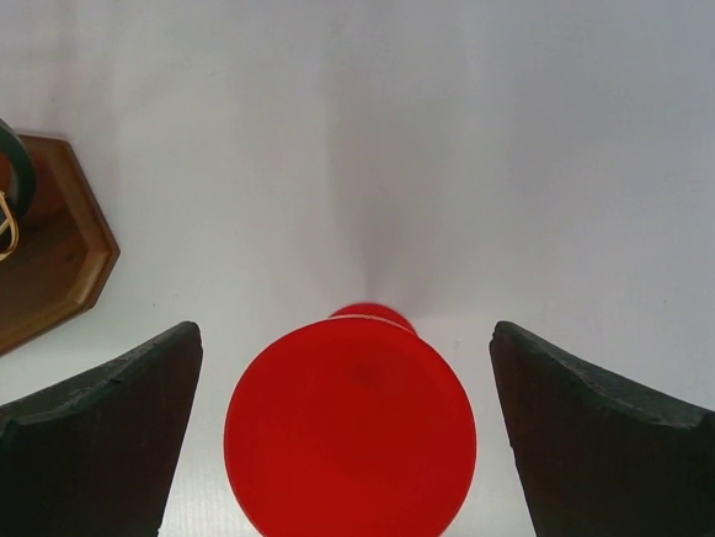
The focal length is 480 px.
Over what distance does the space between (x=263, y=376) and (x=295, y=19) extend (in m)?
0.27

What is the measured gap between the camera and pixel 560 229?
31.5 cm

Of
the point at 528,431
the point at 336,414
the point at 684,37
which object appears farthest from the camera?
the point at 684,37

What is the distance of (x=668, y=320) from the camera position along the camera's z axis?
1.013 ft

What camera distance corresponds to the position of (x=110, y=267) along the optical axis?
0.34 m

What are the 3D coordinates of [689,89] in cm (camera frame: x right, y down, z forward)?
(21.4, -11.5, 31.2)

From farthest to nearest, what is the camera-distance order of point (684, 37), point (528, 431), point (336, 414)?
point (684, 37)
point (336, 414)
point (528, 431)

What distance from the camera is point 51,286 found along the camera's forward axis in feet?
1.07

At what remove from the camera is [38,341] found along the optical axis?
34.1 cm

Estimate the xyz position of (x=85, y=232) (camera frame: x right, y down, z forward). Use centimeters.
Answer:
(-18.7, -2.5, 32.6)

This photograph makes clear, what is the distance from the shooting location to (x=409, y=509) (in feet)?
0.51

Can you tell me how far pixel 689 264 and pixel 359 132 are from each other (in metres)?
0.23

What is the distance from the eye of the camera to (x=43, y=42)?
1.135 feet

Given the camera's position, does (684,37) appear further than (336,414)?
Yes

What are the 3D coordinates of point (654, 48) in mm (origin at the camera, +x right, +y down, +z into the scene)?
(193, -143, 314)

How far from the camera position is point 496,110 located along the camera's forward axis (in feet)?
1.05

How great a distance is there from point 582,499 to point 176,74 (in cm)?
35.1

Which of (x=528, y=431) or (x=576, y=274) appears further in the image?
(x=576, y=274)

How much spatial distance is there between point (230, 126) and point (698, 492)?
0.33 m

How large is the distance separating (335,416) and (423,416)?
30mm

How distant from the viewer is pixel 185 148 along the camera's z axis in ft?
1.10

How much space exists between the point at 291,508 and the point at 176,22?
1.082ft
